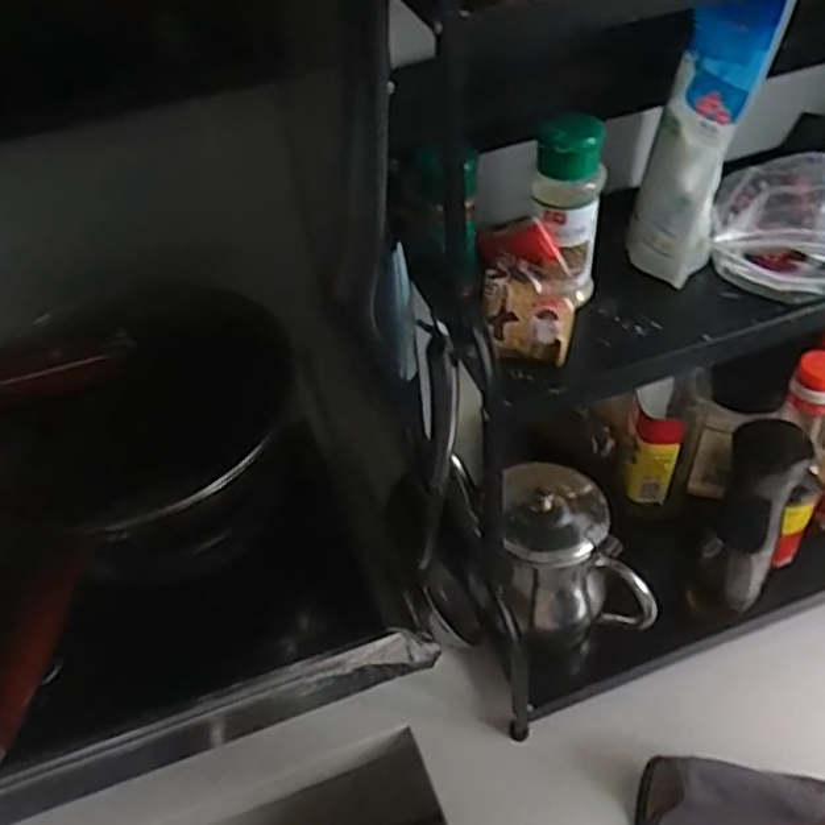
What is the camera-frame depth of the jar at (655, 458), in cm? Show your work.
Edges: (664, 417), (641, 506)
Physical span across the line of sight ≈ 8.4 cm
Span in pixels = sqrt((664 - 641)^2 + (506 - 417)^2) = 92 px
Focal length ≈ 790 px
Distance from the camera = focal length * physical span / span in pixels = 790 * 8.4 / 92 = 72.1 cm
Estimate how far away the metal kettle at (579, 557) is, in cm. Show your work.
Edges: (561, 464), (561, 652)
Physical span across the line of sight ≈ 16.2 cm
Span in pixels = 652 - 464 = 188 px
Distance from the camera = focal length * physical span / span in pixels = 790 * 16.2 / 188 = 68.1 cm
